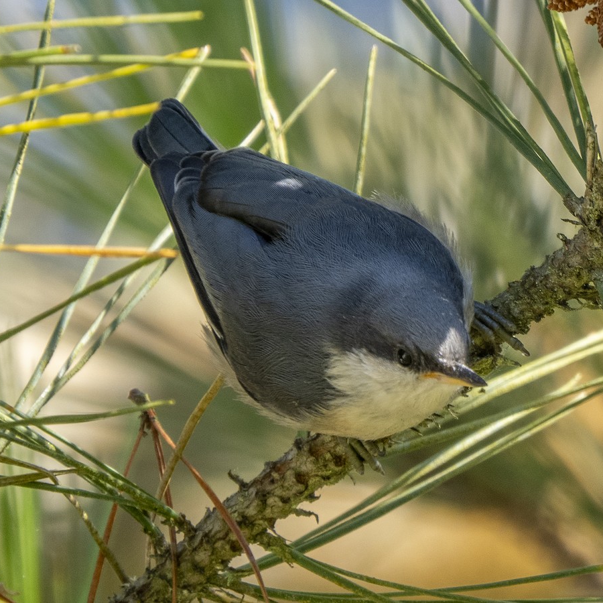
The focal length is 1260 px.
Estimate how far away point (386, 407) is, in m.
0.241
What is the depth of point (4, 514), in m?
0.223
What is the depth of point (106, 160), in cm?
27.7
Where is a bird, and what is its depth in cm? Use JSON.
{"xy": [315, 289], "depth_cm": 26.1}
